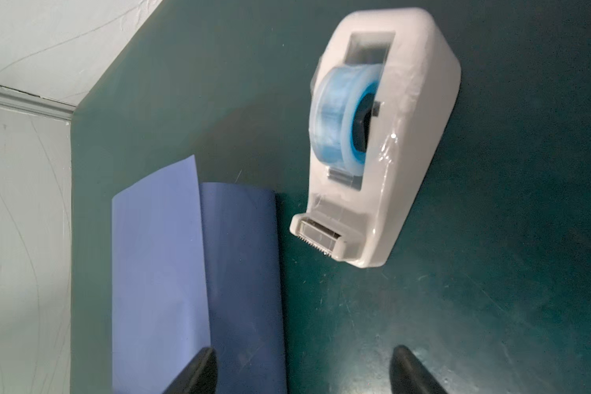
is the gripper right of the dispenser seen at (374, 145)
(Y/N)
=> N
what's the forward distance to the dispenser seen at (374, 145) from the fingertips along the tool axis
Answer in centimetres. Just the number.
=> 6.1
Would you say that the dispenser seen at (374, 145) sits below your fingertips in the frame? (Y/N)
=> N
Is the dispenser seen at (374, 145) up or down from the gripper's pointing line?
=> up
